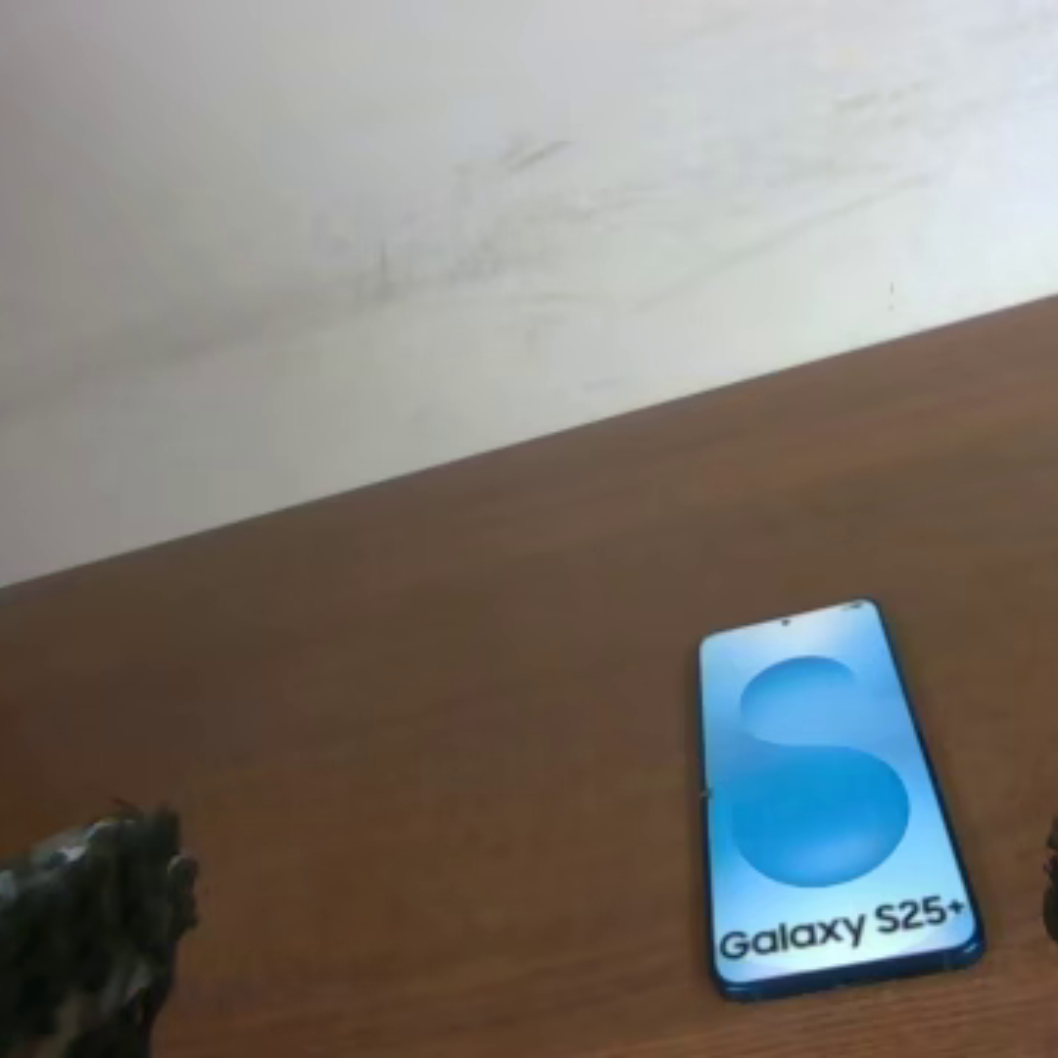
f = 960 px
[request] Jaw opening for the slim blue-screened phone?
[reply] The true width of the slim blue-screened phone is 7 centimeters.
[request] camera to the slim blue-screened phone distance pls
[reply] Judging by eye, the slim blue-screened phone is 27 centimeters from the camera.
